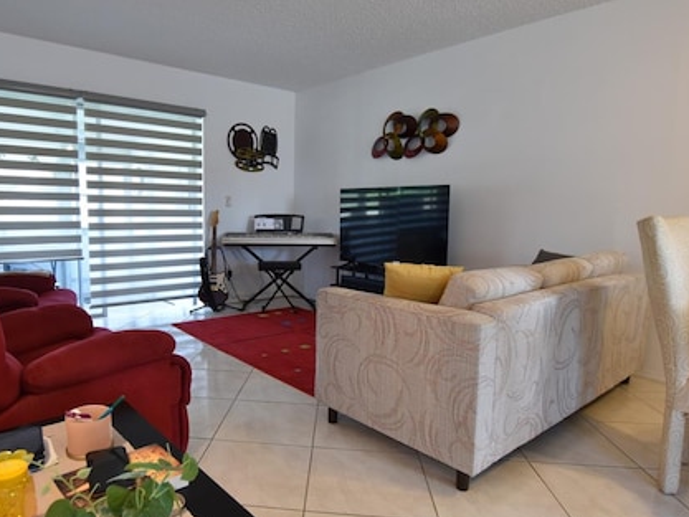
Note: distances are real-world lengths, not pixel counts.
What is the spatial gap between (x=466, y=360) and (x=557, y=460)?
2.62 feet

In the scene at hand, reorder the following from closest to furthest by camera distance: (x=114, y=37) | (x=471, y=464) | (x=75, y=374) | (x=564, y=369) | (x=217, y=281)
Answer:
(x=75, y=374), (x=471, y=464), (x=564, y=369), (x=114, y=37), (x=217, y=281)

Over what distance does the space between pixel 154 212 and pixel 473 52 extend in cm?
300

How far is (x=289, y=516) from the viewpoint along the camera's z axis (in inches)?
61.7

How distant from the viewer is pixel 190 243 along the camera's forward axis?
4555 mm

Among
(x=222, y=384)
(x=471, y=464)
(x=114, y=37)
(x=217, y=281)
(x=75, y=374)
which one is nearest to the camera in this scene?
(x=75, y=374)

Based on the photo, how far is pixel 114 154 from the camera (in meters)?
3.95

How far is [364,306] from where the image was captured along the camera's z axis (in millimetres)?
1976

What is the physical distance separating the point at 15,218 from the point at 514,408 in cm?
369

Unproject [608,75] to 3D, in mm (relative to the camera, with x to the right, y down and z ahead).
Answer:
(1609, -1133, 3241)

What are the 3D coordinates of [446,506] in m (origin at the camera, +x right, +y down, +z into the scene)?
(0.35, 0.87, 1.70)

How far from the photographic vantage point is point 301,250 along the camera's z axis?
17.0 feet

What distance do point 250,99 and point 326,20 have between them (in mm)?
1772

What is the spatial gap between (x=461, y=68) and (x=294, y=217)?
6.67ft

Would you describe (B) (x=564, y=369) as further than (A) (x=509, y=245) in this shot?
No

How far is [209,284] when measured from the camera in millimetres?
4356

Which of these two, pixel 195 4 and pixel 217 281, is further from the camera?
pixel 217 281

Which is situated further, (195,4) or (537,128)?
(537,128)

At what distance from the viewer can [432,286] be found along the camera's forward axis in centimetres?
194

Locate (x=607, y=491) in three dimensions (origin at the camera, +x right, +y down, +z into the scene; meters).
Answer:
(0.96, 0.87, 1.88)

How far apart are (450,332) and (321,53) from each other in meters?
3.11

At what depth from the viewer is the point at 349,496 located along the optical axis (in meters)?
1.71

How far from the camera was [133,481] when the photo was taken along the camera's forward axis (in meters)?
0.92
